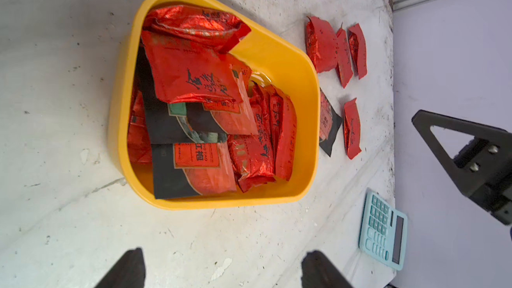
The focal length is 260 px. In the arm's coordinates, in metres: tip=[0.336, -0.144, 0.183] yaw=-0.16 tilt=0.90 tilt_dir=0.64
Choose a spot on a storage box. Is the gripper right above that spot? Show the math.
Storage box: at (122, 96)
Spot straight below the gripper: (95, 201)
Error right in the picture ≈ -0.007 m, ignoring height (the point only appears right of the landing spot because of the viewpoint)
Error up in the picture ≈ 0.072 m
Picture right, in the arm's axes = (cos(yaw), sin(yaw)) = (cos(-0.16), sin(-0.16)) = (0.987, -0.159)
Picture up, in the arm's axes = (-sin(yaw), cos(yaw)) = (0.159, 0.987)
Move = error right × picture right + error up × picture up = -0.007 × (0.987, -0.159) + 0.072 × (0.159, 0.987) = (0.005, 0.072) m
Goal = tip + move = (0.336, -0.144) + (0.005, 0.072) = (0.341, -0.072) m
Length of the move = √(0.005² + 0.072²) = 0.072 m
Lined up (within 0.02 m)? 0.072 ≥ 0.02, so no
